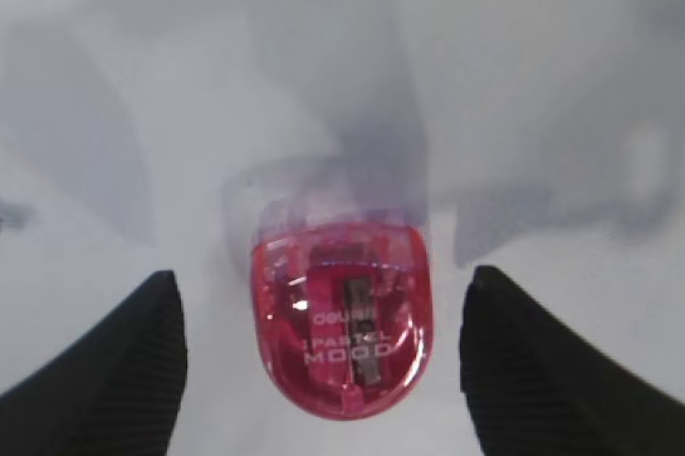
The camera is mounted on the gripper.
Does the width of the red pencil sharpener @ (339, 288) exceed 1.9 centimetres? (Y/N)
Y

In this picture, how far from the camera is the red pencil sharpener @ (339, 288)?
Depth: 123 millimetres.

